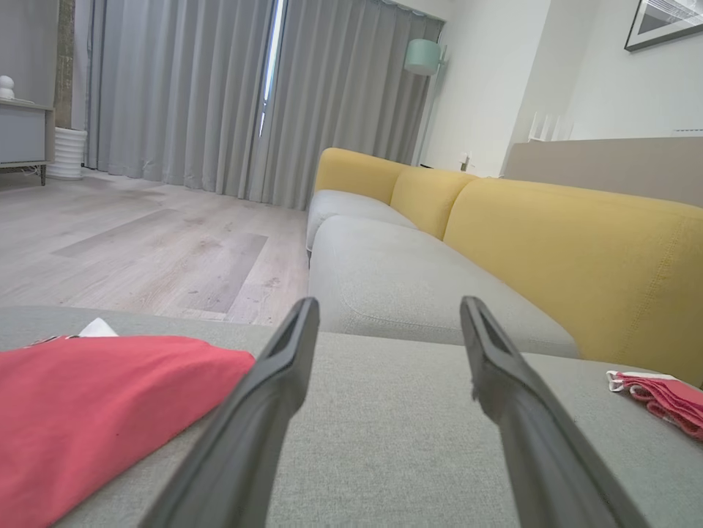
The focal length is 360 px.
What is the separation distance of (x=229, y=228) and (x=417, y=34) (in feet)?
8.646

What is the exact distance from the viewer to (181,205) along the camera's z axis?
2.766 meters

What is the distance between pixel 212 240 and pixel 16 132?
1.280 m

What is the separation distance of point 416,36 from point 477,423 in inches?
154.58

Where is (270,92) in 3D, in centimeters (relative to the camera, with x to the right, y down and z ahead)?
(-73.5, -157.9, 343.7)

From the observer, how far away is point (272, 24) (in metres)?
3.291

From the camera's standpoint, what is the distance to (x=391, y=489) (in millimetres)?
238

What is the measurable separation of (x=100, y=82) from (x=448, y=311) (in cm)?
381.9

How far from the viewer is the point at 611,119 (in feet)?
5.068

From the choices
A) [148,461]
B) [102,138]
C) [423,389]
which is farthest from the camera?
[102,138]

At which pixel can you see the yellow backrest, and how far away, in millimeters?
[576, 256], 867 millimeters

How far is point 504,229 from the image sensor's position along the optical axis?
123.7 centimetres

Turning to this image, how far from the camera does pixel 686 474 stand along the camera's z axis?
0.969 feet

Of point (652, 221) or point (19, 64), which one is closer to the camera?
point (652, 221)

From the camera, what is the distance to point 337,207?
6.410ft

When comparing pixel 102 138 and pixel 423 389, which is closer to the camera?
pixel 423 389

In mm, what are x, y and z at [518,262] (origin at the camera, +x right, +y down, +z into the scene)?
(535, -6, 1106)

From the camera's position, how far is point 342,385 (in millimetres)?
345
